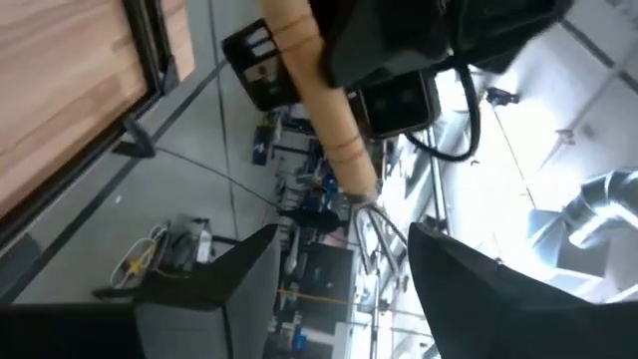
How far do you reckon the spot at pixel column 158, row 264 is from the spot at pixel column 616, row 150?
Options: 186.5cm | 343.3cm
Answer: 343.3cm
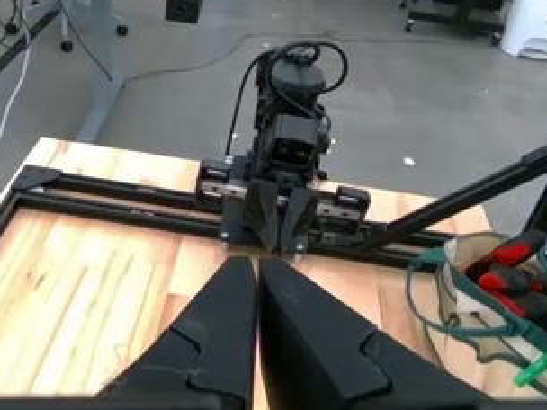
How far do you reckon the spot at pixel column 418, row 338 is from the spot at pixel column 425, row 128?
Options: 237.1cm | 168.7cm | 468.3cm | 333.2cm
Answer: 237.1cm
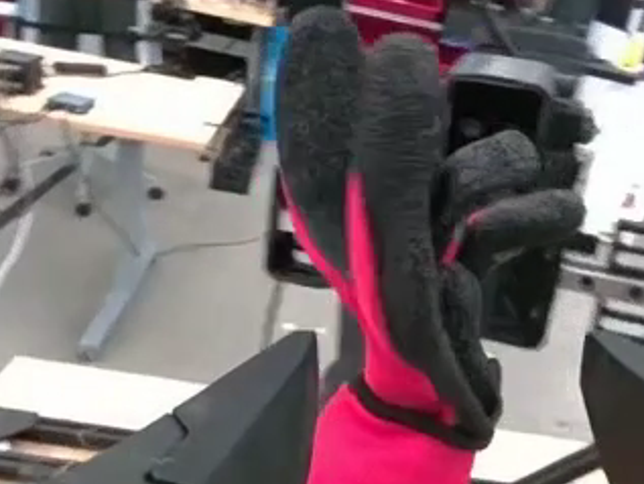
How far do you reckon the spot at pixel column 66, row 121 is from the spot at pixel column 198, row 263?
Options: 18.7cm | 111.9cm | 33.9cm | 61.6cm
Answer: 111.9cm
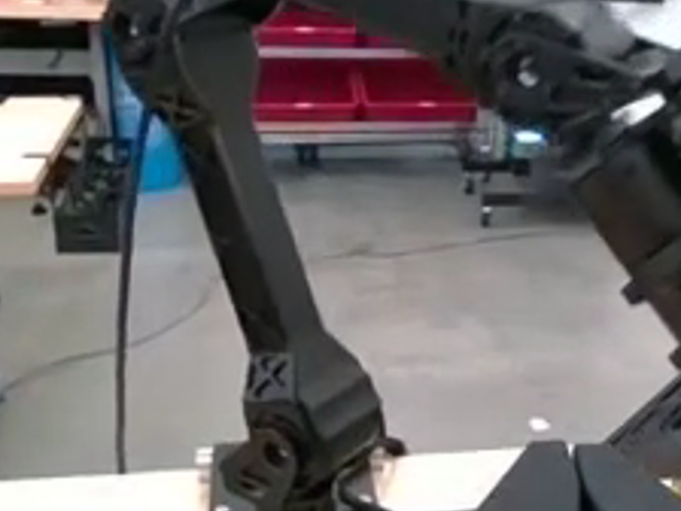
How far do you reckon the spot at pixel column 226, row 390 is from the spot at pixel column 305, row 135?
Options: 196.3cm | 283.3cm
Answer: 196.3cm
